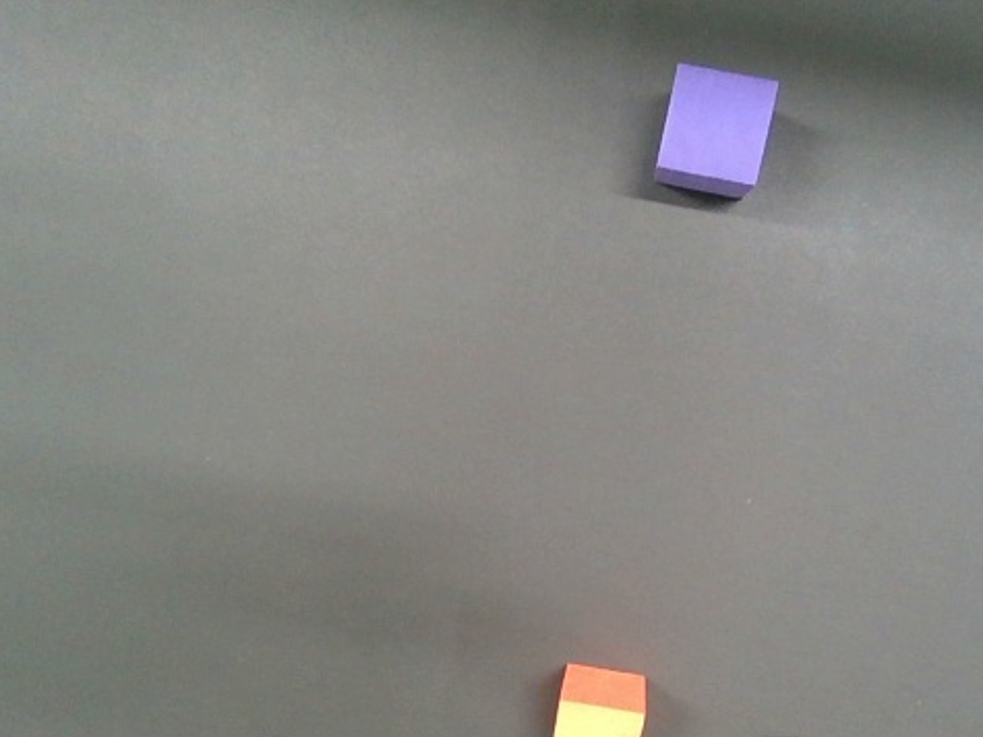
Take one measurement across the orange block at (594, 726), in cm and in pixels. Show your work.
True size ≈ 5.8 cm
Opposite edges: (558, 721), (640, 734)
Size in pixels = √((640 − 558)² + (734 − 721)²) = 83 px
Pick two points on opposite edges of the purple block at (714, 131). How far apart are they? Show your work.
True size ≈ 5.9 cm
Opposite edges: (667, 121), (764, 142)
Size in pixels = √((764 − 667)² + (142 − 121)²) = 99 px
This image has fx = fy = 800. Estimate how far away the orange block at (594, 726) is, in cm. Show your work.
Depth = focal length × true size / size in pixels = 800 × 5.8 / 83 = 55.9 cm
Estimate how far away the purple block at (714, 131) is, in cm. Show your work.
Depth = focal length × true size / size in pixels = 800 × 5.9 / 99 = 47.7 cm
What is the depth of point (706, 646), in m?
0.602
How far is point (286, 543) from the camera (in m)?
0.614
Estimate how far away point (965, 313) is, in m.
0.539
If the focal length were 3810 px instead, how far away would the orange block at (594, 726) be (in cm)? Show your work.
Depth = focal length × true size / size in pixels = 3810 × 5.8 / 83 = 266.2 cm
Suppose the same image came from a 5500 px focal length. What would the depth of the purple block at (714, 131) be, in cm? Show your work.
Depth = focal length × true size / size in pixels = 5500 × 5.9 / 99 = 327.8 cm
